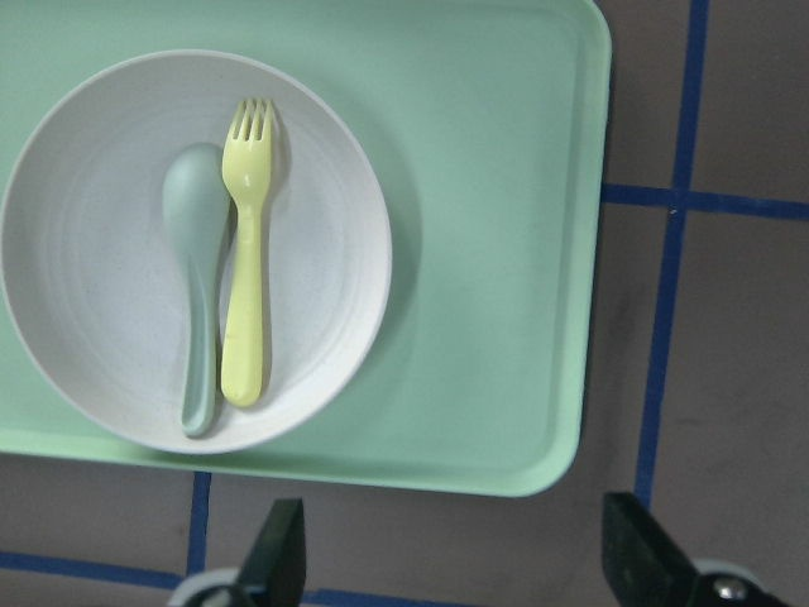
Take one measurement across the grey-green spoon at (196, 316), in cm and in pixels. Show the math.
Real size: about 15.0 cm
Edges: (196, 144), (196, 436)
Size in the image = 436 - 144 = 292 px
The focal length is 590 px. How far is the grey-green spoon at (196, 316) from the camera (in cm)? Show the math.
Distance = focal length * real size / size in the image = 590 * 15.0 / 292 = 30.3 cm
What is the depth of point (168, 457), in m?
0.31
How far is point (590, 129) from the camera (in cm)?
30.4
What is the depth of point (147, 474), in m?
0.33
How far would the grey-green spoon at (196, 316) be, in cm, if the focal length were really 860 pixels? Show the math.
Distance = focal length * real size / size in the image = 860 * 15.0 / 292 = 44.2 cm
